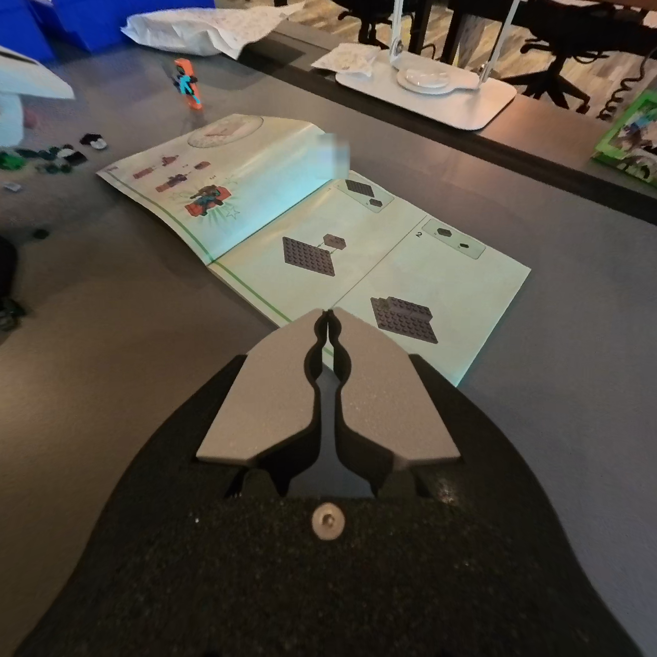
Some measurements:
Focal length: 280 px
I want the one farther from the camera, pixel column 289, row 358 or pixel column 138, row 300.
pixel column 138, row 300
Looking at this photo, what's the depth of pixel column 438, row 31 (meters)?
about 2.605 m
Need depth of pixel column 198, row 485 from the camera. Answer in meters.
about 0.059 m
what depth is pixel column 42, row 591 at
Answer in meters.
about 0.127 m
